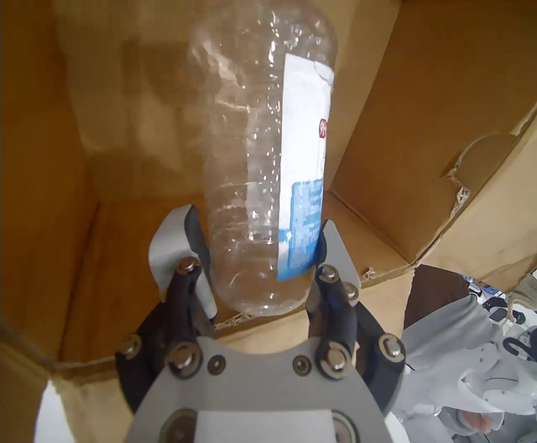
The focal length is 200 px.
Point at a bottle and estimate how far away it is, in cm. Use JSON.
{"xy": [260, 125], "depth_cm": 7.8}
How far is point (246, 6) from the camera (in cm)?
6.5
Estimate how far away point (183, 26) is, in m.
0.137
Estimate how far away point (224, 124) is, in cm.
7.9
